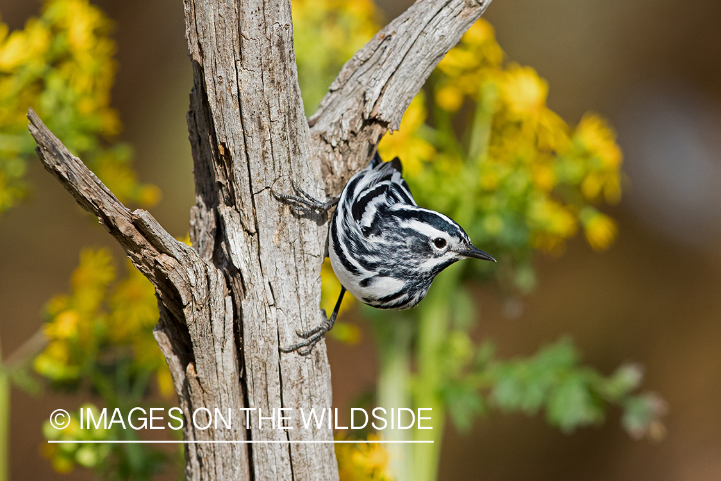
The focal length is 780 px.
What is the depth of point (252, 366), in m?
0.209
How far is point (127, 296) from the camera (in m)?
0.256
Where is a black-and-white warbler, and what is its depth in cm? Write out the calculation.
Position in the image: (384, 242)
Edges: (288, 351), (416, 206)
Size in the image = sqrt((416 - 288)^2 + (351 - 206)^2) = 193 px
Physical size: about 5.3 cm
Distance = focal length * physical size / size in the image = 780 * 5.3 / 193 = 21.4 cm
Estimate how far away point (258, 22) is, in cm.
19.0
